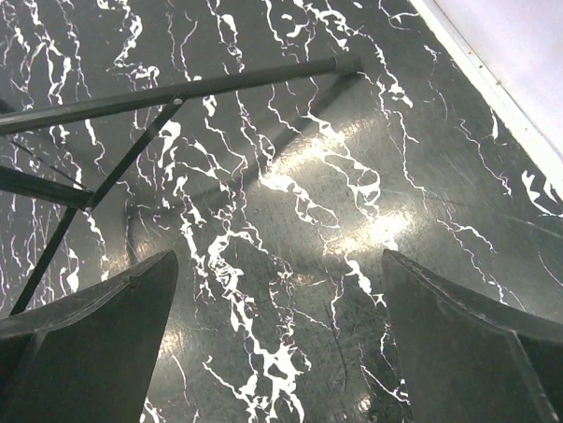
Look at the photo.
Input: Would the surface at (48, 104) be more than 20 cm from the camera in this shot?
Output: Yes.
Input: From this vantage point, how far off is the surface at (494, 112)? Report lengths in cm. Leave out the unit.
Output: 28.1
Input: How much further from the lens than the surface at (84, 362) is the surface at (393, 77)? Report lengths in cm. Leave out the unit.
Output: 23.3
Input: How far is the surface at (467, 138) from where the picture was taken? Report lengths in cm. Leave out the unit.
Output: 28.4
Input: Is the surface at (460, 178) set back farther from the camera than the surface at (35, 260)?
Output: No.
